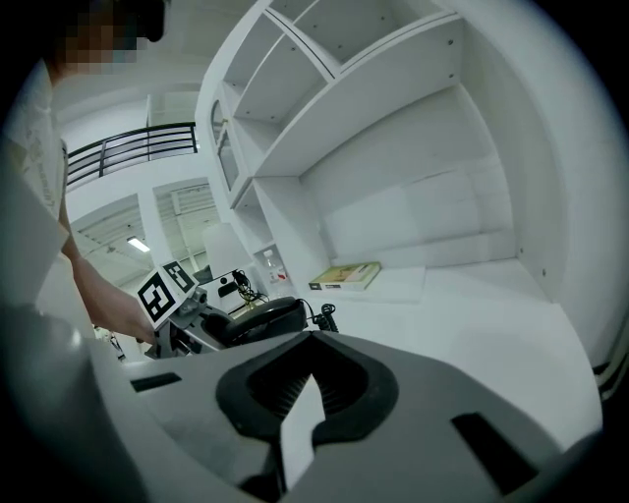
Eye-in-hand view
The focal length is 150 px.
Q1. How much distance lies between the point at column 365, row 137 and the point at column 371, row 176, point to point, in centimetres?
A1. 13.8

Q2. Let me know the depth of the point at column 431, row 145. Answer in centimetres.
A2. 29.5

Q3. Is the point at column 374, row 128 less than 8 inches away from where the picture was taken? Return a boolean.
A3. false

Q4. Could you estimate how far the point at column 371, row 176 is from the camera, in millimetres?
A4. 451

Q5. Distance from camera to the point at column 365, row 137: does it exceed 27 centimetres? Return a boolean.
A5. true

